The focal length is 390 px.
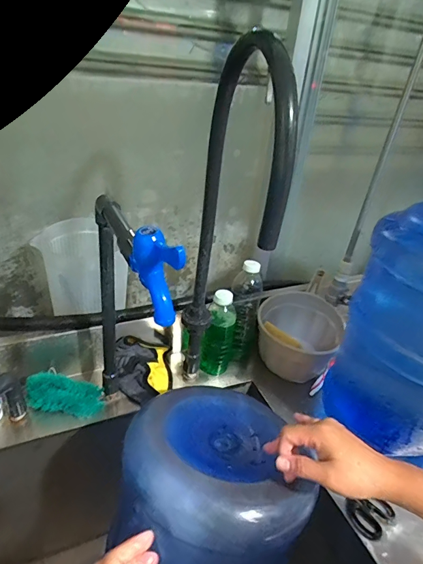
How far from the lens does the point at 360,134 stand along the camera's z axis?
103.4 cm

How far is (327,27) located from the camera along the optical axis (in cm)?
73.1

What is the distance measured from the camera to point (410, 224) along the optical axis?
50.8 cm

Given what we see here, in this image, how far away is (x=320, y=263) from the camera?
0.980 m

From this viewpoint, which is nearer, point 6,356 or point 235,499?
point 235,499

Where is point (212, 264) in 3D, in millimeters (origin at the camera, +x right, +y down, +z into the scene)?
(2, -41, 900)

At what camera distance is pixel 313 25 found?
0.699 m

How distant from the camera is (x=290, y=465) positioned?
0.415 metres

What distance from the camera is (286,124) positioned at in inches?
13.49

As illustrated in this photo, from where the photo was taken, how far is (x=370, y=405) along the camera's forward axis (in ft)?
1.884

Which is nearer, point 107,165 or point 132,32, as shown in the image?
point 107,165

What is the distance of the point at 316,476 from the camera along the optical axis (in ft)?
1.330

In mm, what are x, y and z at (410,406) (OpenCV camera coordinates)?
(272, 169, 532)

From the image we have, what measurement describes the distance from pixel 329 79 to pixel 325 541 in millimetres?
1073

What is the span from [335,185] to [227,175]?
418mm

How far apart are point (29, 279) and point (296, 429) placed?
565 mm

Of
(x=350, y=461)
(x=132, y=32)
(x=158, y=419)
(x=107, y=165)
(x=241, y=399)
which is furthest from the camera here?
(x=132, y=32)

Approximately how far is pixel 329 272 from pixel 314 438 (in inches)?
23.99

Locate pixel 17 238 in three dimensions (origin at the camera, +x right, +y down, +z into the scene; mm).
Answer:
(-343, -77, 689)

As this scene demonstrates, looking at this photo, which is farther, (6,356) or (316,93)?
(316,93)

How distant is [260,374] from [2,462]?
47.3 cm

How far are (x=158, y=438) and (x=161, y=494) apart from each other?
0.234ft

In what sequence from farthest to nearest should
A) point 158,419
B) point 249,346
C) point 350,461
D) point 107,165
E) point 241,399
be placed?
point 249,346 > point 107,165 > point 241,399 > point 158,419 > point 350,461
